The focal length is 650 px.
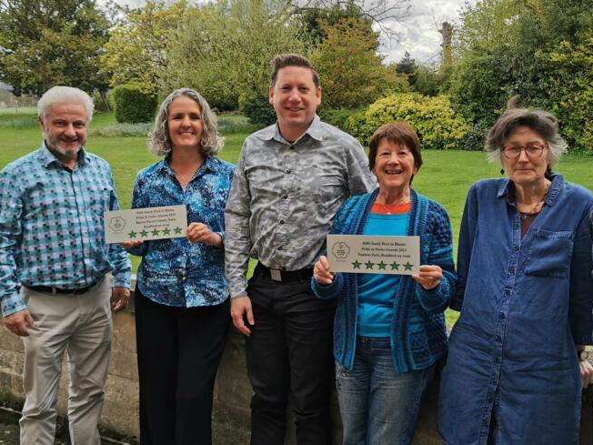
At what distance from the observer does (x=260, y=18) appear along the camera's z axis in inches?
1014

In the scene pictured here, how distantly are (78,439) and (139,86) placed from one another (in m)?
31.6

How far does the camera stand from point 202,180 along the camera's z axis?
333cm

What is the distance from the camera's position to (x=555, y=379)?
230cm

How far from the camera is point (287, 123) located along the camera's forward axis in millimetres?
3085

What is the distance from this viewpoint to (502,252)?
7.94 feet

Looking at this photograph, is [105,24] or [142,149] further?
[105,24]

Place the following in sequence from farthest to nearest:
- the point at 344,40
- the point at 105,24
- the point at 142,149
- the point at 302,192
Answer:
the point at 105,24, the point at 344,40, the point at 142,149, the point at 302,192

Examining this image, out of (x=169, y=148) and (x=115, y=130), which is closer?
(x=169, y=148)

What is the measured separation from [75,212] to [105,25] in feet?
154

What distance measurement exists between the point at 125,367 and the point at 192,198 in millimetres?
1493

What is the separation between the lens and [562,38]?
19.2 m

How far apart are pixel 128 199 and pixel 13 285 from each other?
7.61 metres

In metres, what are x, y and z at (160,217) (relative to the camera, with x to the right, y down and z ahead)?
(-0.64, -0.02, 3.17)

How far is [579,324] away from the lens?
7.71 feet

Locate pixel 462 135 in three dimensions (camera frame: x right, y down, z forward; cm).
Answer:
(512, -270, 1982)

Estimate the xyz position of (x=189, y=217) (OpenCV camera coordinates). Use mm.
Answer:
(-521, -27, 3280)

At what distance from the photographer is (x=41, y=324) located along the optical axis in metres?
3.39

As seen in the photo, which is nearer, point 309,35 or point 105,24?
point 309,35

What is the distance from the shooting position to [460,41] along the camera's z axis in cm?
2493

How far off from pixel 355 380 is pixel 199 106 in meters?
1.54

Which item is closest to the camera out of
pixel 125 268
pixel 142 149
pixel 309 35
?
pixel 125 268

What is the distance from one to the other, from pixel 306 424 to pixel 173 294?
888 mm
